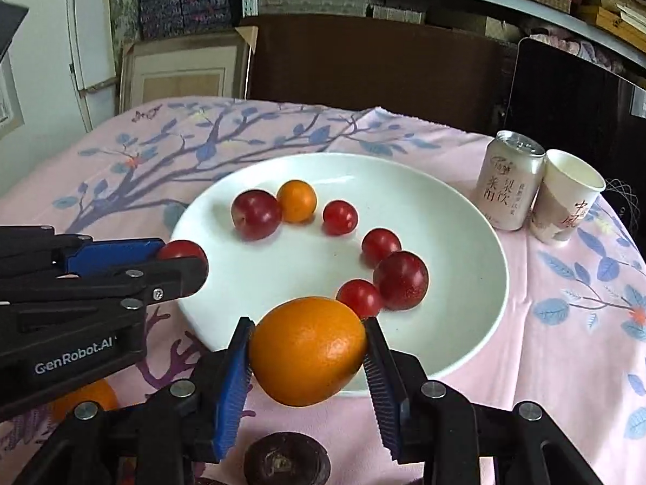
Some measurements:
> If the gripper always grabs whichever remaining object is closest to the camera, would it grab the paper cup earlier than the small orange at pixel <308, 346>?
no
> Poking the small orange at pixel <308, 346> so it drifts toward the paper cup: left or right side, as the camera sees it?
left
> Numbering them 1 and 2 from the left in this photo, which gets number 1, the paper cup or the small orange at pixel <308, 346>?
the small orange
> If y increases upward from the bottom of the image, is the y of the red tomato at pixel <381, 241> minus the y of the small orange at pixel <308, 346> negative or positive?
positive
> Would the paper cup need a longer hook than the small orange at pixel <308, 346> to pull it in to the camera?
yes
